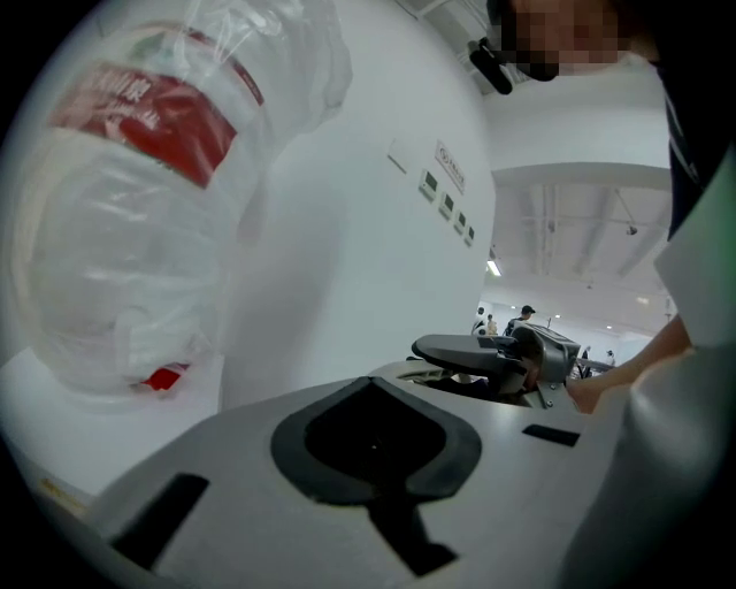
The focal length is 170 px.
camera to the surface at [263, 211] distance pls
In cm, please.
27.2

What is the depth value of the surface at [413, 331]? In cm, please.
60.2

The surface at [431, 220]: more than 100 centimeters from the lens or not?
no

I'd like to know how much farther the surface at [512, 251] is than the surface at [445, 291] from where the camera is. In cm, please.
337.2

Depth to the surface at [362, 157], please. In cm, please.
37.6

